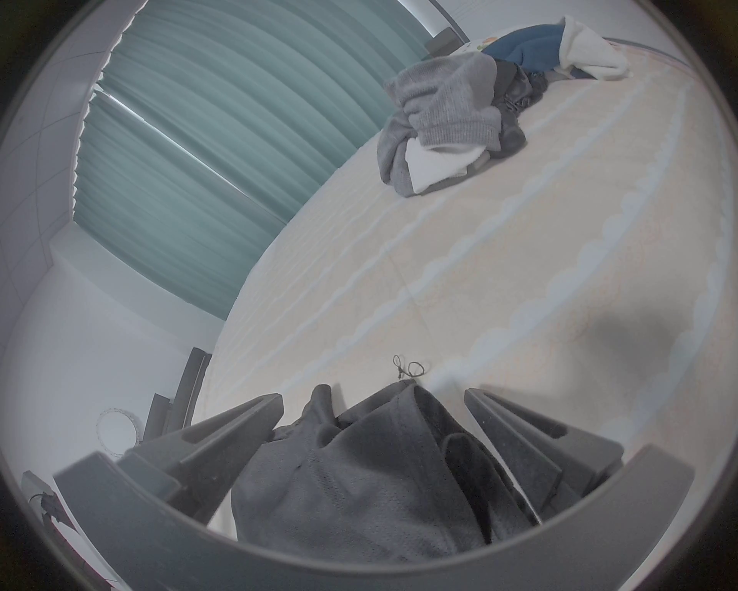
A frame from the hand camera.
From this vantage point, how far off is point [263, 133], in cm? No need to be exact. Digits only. 100
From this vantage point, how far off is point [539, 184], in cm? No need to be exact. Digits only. 12
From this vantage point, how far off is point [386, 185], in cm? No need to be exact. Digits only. 33
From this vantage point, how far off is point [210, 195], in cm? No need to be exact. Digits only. 121
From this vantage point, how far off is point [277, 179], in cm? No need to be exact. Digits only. 125
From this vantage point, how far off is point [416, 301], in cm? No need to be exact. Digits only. 16
